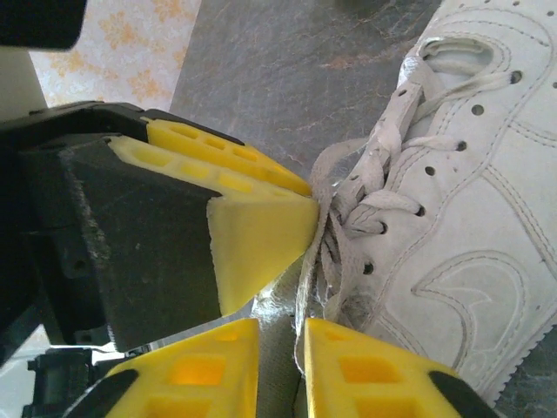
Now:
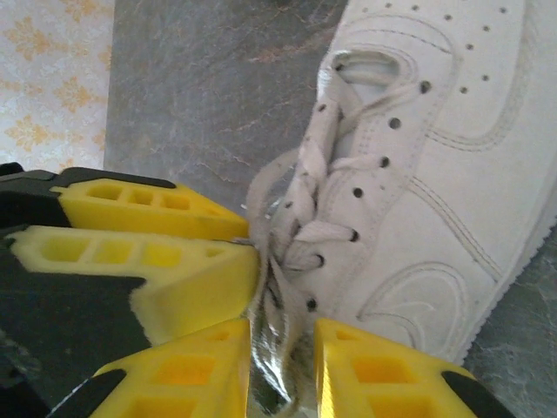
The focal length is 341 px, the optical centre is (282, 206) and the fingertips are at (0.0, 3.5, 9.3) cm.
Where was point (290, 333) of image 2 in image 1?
[344, 289]
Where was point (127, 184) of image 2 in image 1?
[203, 132]
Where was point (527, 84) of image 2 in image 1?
out of view
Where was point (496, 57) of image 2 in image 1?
out of view
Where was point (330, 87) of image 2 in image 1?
[414, 72]
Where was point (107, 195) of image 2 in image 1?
[186, 134]
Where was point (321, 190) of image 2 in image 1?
[394, 162]
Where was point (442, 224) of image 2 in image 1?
[513, 216]
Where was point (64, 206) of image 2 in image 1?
[150, 133]
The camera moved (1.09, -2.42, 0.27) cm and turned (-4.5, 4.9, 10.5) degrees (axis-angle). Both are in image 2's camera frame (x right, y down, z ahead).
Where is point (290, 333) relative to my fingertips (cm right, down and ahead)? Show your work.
In image 1: (344, 289)
Lens distortion: small
With the camera's turn undone = (344, 289) rotated by (4.5, -4.9, -10.5) degrees = (325, 251)
Shift in y = 251 - 333 = -82 px
Pixels from centre = 251 - 206 = 45 px
Depth = (focal length * move down - pixels from centre * move ahead) / shift = (341 * (-2.42) - 45 * 0.27) / (-82) = (-825.22 - 12.15) / (-82) = -837.37 / (-82) = 10.2 cm
Right of the camera = (x - centre x) * depth / focal length = (290 - 282) * 10.2 / 341 = 0.2 cm
Down from the camera = (y - centre y) * depth / focal length = (333 - 206) * 10.2 / 341 = 3.8 cm
From the fingertips = (right, down, depth) - fingertips = (0.2, 3.8, 10.2) - (0.0, 3.5, 9.3) = (0.2, 0.3, 0.9) cm
Between the fingers? maybe
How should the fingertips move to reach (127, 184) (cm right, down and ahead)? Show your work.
In image 1: (203, 132)
Lens distortion: small
With the camera's turn undone = (203, 132) rotated by (4.5, -4.9, -10.5) degrees = (154, 120)
Shift in y = 120 - 184 = -64 px
Pixels from centre = 120 - 206 = -86 px
Depth = (focal length * move down - pixels from centre * move ahead) / shift = (341 * (-2.42) - (-86) * 0.27) / (-64) = (-825.22 - (-23.22)) / (-64) = -802 / (-64) = 12.5 cm
Right of the camera = (x - centre x) * depth / focal length = (127 - 282) * 12.5 / 341 = -5.7 cm
Down from the camera = (y - centre y) * depth / focal length = (184 - 206) * 12.5 / 341 = -0.8 cm
From the fingertips = (right, down, depth) - fingertips = (-5.7, -0.8, 12.5) - (0.0, 3.5, 9.3) = (-5.7, -4.3, 3.2) cm
Between the fingers? no
